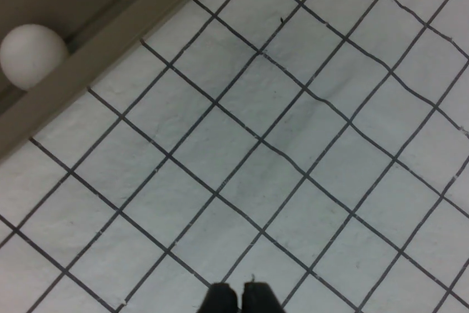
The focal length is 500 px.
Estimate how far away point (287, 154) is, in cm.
33.0
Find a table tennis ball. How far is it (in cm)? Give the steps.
Location: (33, 48)
Endpoints: (4, 74), (53, 31)
Apparent size = sqrt((53 - 4)**2 + (74 - 31)**2) = 65 px
True size ~ 3.9 cm
Depth = focal length * true size / apparent size = 500 * 3.9 / 65 = 30.0 cm
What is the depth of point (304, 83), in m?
0.34
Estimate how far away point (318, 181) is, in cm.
32.9
